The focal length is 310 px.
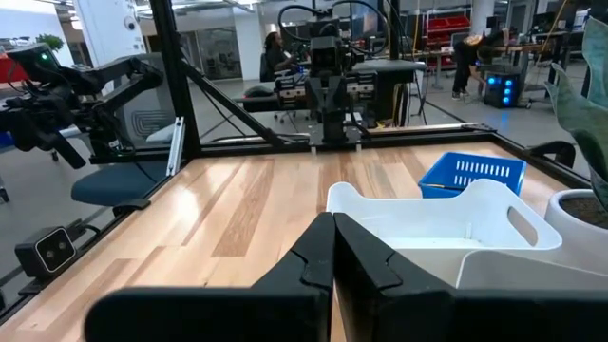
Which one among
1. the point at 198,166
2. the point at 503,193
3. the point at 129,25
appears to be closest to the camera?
the point at 503,193

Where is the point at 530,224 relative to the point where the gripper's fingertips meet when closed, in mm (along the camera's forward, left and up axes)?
(178, -202, -30)

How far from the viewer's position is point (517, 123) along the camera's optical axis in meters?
3.306

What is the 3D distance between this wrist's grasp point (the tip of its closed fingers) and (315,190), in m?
0.449

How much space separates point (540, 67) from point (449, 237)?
16.669 feet

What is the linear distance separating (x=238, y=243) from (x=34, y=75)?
62.5cm

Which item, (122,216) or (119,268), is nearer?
(119,268)

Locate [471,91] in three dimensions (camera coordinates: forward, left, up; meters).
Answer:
(4.269, -2.332, 1.133)

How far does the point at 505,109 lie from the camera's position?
3.901 meters

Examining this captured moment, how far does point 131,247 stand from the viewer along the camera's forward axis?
1.414ft

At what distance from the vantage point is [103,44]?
327.8cm

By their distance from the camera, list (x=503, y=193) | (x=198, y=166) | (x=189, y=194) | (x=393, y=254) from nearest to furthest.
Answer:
(x=393, y=254) < (x=503, y=193) < (x=189, y=194) < (x=198, y=166)

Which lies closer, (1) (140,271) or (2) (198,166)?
(1) (140,271)

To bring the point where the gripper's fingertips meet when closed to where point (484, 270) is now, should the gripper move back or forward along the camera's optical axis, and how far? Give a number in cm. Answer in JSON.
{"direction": "forward", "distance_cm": 13.4}

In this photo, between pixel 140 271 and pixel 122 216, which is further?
pixel 122 216

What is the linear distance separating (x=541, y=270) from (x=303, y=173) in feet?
1.482

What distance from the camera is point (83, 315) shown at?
31.9 cm

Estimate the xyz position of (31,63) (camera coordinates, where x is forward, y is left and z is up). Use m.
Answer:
(0.641, 0.571, 0.230)

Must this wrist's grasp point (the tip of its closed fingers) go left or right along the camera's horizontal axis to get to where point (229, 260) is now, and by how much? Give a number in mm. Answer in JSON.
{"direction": "left", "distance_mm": 105}

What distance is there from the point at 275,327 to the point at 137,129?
76.18 inches

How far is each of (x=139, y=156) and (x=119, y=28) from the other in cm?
335.9

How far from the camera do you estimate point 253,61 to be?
12.662 feet

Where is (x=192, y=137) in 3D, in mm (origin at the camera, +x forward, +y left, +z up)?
(769, 280, 89)

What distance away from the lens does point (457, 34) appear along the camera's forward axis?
4.111 metres

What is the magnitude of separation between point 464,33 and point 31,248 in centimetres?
488.7

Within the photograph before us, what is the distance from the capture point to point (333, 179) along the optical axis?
0.598 m

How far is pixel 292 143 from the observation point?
2.484 ft
